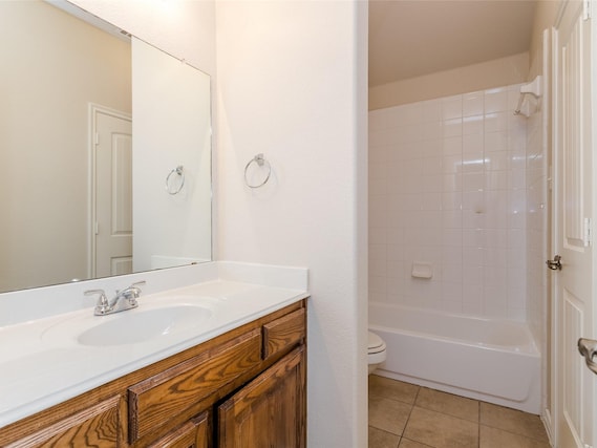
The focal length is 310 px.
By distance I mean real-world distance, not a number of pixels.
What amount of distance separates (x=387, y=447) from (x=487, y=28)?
8.98 feet

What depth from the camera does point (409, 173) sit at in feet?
9.44

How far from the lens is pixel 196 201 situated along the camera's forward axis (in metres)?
1.51

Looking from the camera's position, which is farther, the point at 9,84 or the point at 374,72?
the point at 374,72

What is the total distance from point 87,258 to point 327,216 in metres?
0.92

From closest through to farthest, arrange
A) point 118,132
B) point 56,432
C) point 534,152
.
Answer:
point 56,432
point 118,132
point 534,152

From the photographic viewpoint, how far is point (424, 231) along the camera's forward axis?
2.81 m

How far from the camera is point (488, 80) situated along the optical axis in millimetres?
2578

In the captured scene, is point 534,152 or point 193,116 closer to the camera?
point 193,116

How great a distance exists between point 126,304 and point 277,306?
519mm

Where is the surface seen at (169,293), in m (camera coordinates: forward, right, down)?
(1.28, -0.55, 0.29)

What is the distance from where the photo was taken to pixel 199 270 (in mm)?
1458

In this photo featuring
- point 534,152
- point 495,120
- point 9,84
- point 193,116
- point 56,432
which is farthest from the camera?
point 495,120

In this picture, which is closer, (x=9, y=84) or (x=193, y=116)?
(x=9, y=84)

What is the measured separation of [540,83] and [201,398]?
2.32 m

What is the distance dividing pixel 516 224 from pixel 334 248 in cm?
197

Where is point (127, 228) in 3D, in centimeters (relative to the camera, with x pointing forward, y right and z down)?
(121, -69, 2)

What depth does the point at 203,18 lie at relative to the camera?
151 cm

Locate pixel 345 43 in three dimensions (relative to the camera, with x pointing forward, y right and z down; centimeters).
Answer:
(124, 19, -72)

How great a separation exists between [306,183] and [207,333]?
76 cm

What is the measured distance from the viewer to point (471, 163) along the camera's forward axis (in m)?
2.63

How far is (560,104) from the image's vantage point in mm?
1435

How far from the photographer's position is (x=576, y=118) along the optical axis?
3.88 ft
